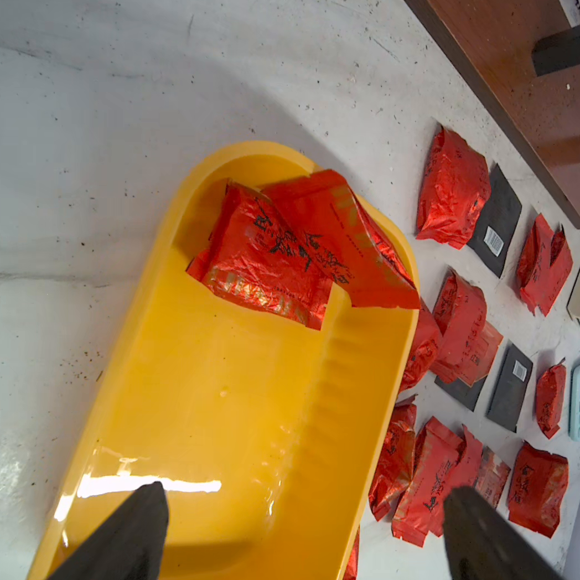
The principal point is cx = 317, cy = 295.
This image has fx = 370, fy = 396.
### Determine where the red foil sachet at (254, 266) lies with respect to the gripper's fingertips, reporting x, y, z in cm with camera axes x right, y down, z forward.
(-3.2, -6.6, 11.7)

